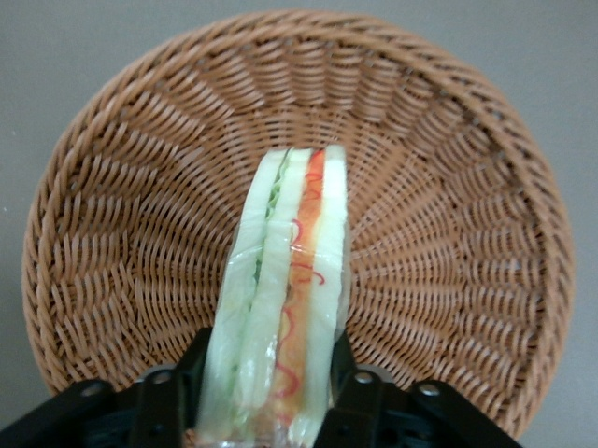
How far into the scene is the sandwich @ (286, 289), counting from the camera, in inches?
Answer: 5.7
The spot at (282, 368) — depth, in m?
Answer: 0.132
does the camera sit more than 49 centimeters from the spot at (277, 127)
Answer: Nope.
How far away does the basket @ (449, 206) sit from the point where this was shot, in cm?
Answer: 22.7
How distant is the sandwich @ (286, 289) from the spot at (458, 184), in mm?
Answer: 134
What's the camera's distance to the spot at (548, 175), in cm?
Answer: 18.2
